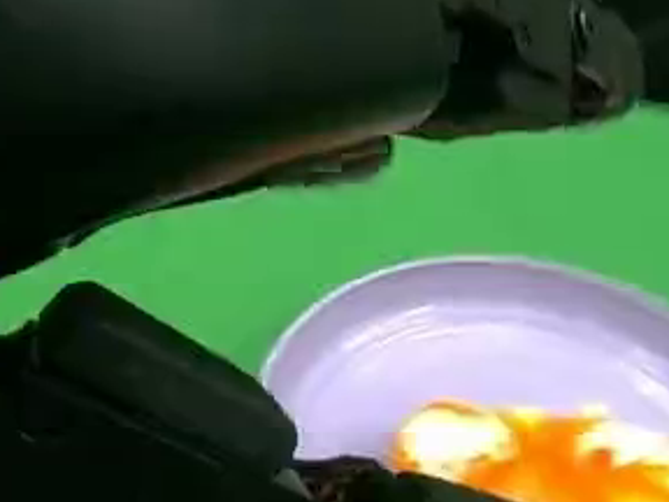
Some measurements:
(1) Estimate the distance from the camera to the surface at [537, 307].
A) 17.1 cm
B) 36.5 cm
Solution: B
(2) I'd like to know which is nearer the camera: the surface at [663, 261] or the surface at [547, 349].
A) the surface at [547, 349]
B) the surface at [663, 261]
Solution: A
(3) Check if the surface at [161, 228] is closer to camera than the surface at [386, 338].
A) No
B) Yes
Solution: A
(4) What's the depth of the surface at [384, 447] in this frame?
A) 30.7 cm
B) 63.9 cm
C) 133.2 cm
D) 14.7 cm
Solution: A
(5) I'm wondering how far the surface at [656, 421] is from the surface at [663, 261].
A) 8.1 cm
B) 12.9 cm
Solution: B
